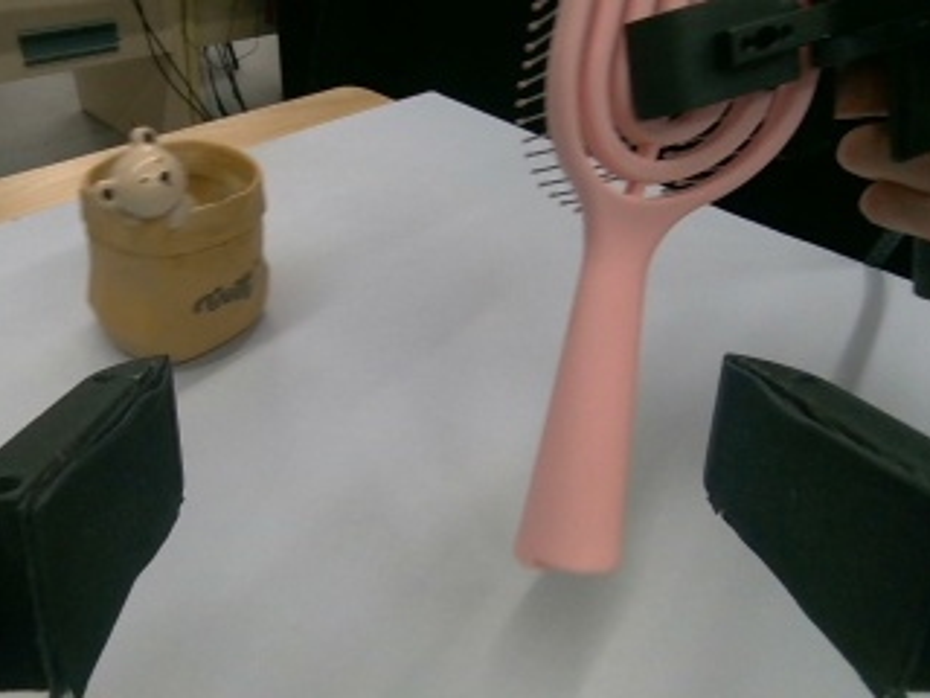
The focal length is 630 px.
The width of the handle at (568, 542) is 2.2 cm.
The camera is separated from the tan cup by 26.6 cm.
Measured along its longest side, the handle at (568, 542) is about 9.3 cm.
